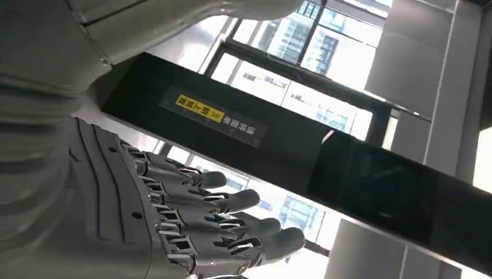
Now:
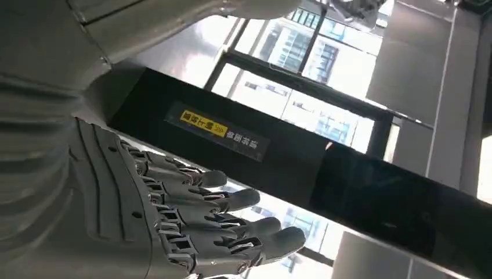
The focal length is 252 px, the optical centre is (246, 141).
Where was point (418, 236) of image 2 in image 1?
[416, 225]
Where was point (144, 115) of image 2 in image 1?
[138, 99]
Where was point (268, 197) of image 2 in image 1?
[264, 184]
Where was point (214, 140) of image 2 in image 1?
[210, 125]
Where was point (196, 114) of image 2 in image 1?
[192, 99]
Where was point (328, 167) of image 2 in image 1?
[326, 154]
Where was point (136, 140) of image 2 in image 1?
[129, 126]
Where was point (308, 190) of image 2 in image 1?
[306, 178]
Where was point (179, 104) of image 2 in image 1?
[175, 89]
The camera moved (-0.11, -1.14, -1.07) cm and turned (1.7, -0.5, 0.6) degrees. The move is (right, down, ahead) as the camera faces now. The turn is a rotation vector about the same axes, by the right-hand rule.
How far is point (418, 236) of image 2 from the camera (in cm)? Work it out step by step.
Match in image 1: (416, 225)
Lens distortion: small
With the camera's turn undone = (416, 225) rotated by (-1.7, 0.5, -0.6) degrees = (422, 232)
Shift in x = 422 - 418 = 4 px, too small to triangulate
Depth by eye ~ 43.3 cm
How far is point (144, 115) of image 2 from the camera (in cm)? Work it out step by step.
Match in image 1: (138, 99)
Lens distortion: small
With the camera's turn undone = (138, 99) rotated by (-1.7, 0.5, -0.6) degrees = (141, 108)
Shift in y = 108 - 115 = -7 px, too small to triangulate
Depth by eye ~ 47.1 cm
